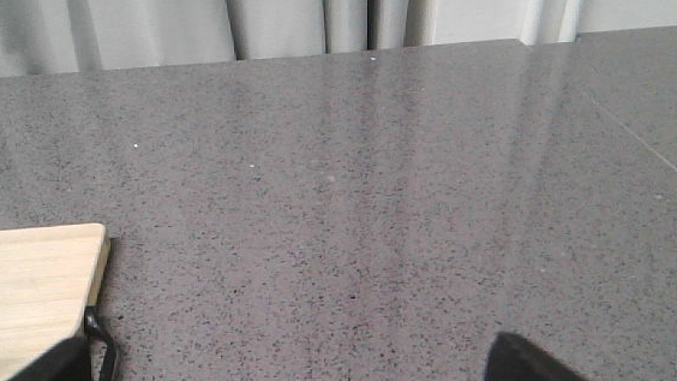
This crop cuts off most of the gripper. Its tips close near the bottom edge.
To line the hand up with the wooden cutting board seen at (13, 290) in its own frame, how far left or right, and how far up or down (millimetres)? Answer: You'd move 175 mm to the left and 103 mm down.
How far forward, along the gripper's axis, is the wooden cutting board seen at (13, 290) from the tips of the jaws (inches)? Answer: Looks like 9.3 in.
